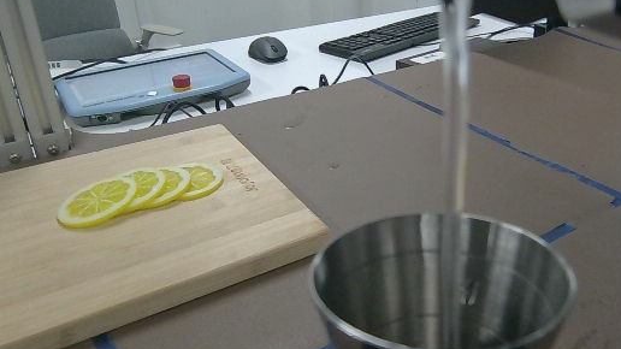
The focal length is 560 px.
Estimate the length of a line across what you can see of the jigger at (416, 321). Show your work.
Real size ~ 3.9 cm
Endpoints: (325, 321), (562, 321)
Size in the image = 562 - 325 = 237 px
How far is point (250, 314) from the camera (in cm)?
35.2
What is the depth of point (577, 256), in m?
0.405
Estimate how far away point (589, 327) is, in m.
0.340
